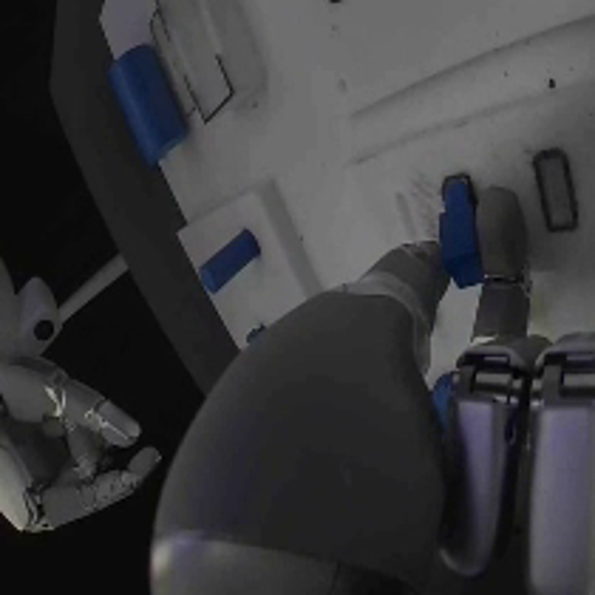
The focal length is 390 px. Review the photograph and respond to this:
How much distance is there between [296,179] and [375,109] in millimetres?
68

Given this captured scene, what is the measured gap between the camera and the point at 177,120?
0.256 m

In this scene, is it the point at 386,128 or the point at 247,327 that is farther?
the point at 247,327

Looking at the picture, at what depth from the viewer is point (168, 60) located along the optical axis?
0.755 feet

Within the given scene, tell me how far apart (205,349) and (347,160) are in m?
0.434

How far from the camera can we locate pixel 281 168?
0.704ft

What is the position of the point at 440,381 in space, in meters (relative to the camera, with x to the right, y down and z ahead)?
(0.077, 0.037, 0.200)

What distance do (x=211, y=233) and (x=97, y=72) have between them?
256 millimetres

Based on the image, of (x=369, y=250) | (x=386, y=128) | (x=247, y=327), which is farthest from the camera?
(x=247, y=327)

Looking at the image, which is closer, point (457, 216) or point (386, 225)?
point (457, 216)

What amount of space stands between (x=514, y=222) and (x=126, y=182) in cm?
48.0

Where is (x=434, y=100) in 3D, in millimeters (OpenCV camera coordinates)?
(48, -60, 130)

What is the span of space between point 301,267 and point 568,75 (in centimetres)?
16.9

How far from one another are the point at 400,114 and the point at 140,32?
0.724ft

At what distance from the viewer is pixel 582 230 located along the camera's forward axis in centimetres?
10.2

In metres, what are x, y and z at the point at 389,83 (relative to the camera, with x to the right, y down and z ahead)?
(0.031, -0.064, 0.132)

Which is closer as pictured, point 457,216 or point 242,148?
point 457,216

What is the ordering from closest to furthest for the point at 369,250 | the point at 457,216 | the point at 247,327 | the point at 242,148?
1. the point at 457,216
2. the point at 369,250
3. the point at 242,148
4. the point at 247,327

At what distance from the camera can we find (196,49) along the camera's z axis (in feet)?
0.626

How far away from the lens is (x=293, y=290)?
0.243 meters

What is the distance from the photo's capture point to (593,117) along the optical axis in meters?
0.084

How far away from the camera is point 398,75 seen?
0.128m

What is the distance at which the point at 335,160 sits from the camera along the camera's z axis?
18.3cm
